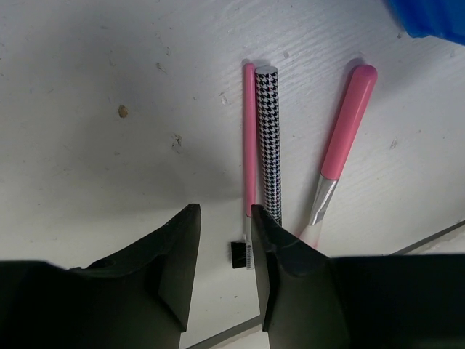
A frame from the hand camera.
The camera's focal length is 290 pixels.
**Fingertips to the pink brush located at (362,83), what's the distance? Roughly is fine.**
That's about 9 centimeters.

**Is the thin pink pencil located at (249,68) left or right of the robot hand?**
The thin pink pencil located at (249,68)? right.

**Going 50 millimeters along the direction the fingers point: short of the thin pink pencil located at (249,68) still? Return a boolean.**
False

